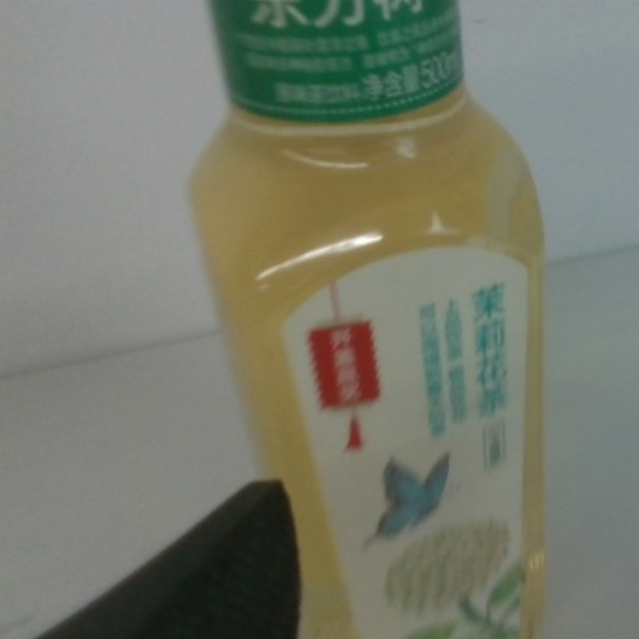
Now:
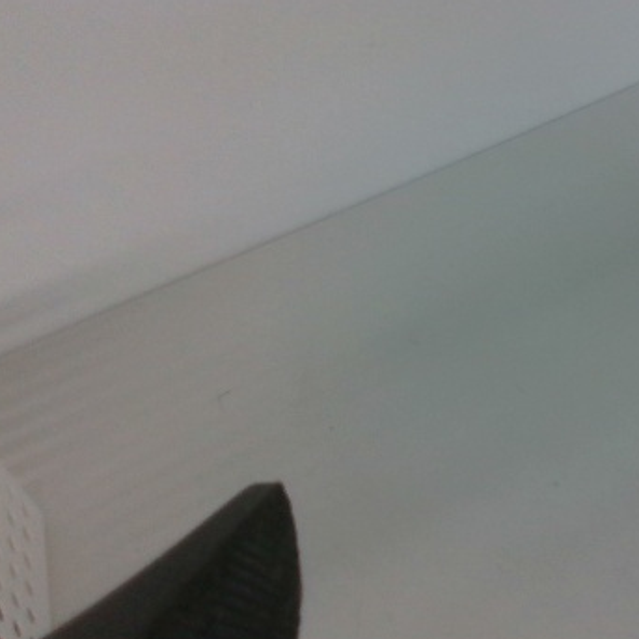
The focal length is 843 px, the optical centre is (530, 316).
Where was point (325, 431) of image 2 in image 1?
out of view
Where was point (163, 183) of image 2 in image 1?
[67, 168]
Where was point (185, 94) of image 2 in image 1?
[137, 12]
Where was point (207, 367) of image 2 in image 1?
[47, 516]
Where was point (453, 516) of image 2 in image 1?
out of view
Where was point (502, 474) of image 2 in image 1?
out of view
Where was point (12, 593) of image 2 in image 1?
out of view
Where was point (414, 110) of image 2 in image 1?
[529, 150]
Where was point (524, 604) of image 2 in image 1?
out of view
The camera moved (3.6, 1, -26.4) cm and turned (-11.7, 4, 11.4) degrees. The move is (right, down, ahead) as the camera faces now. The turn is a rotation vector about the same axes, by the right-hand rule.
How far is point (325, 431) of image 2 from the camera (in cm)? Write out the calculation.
Same point in image 1: out of view, so can't triangulate
Depth by eye ≈ 50.1 cm
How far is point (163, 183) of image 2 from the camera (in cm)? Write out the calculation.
Same point in image 1: (67, 168)
Lens distortion: small
With the camera's turn undone = (67, 168) rotated by (11.7, -4, -11.4) degrees = (-78, 84)
Parallax in x = -78 − 163 = -241 px
Pixels from centre = -78 − 530 = -608 px
Depth = (focal length × move right − pixels from centre × move ahead) ÷ parallax = (843 × 3.6 − (-608) × (-26.4)) ÷ (-241) = (3034.8 − 16051.2) ÷ (-241) = -13016.4 ÷ (-241) = 54.0 cm
